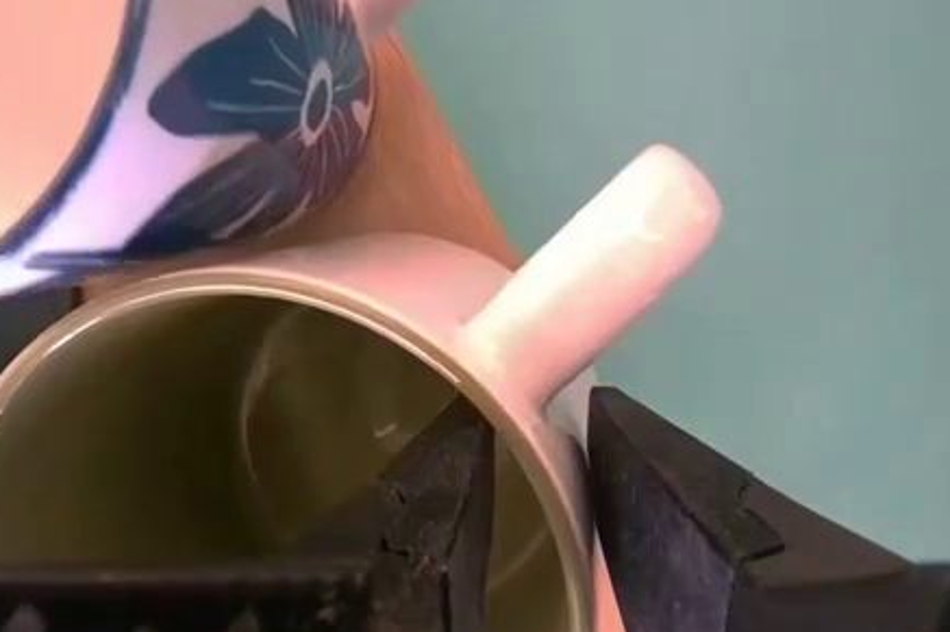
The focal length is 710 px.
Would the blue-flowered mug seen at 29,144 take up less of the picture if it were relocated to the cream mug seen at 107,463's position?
yes
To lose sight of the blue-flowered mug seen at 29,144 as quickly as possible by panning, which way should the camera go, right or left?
right
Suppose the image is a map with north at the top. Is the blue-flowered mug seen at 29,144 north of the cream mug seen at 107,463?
yes
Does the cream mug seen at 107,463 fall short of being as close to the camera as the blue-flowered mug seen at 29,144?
yes
